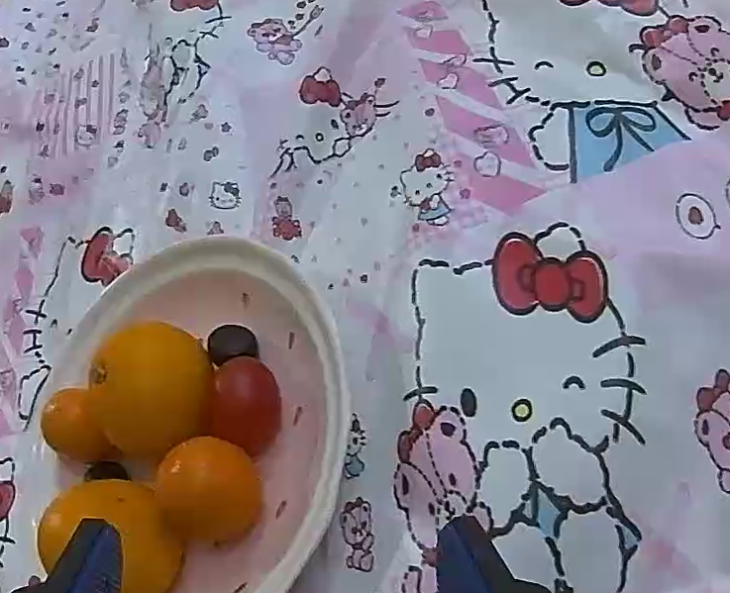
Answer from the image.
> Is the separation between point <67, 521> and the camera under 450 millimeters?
Yes
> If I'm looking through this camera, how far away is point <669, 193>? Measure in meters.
0.20 meters
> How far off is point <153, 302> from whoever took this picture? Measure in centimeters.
30 centimeters
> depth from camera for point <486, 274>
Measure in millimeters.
219 millimeters
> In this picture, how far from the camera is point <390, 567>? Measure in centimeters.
19 centimeters
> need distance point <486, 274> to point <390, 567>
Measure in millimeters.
109 millimeters
